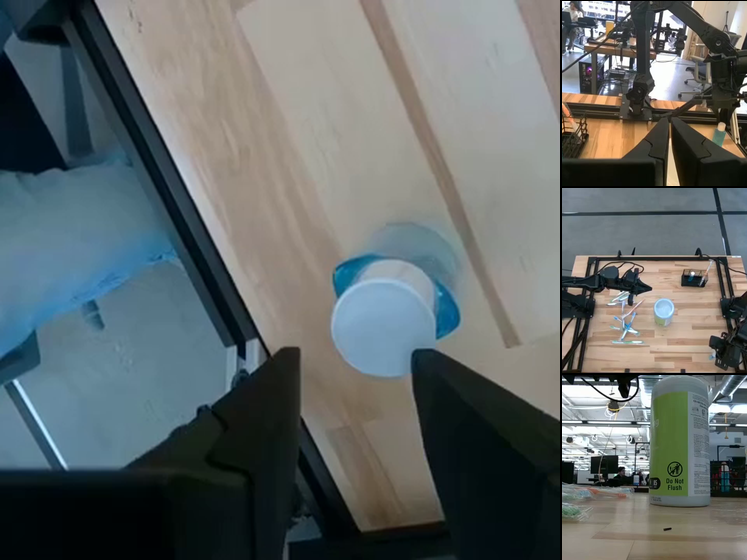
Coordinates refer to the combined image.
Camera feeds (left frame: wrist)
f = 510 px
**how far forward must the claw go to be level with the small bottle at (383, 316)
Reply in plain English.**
Looking down the gripper's axis, the fingertips are behind the small bottle at (383, 316) by 14mm.

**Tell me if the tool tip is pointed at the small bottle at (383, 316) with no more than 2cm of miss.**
Yep.

